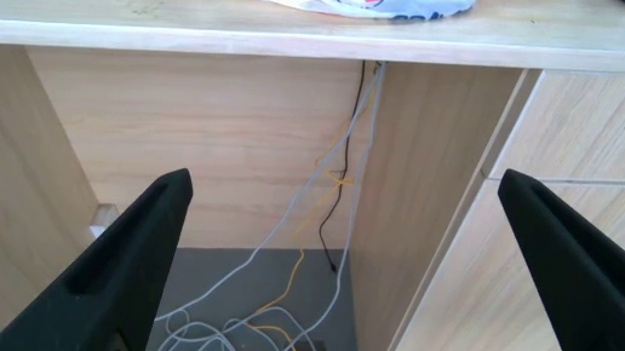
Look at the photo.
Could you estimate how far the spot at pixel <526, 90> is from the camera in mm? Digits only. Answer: 380
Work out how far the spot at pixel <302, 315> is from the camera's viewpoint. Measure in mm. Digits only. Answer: 1159
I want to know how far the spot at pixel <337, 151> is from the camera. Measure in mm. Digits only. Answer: 1019
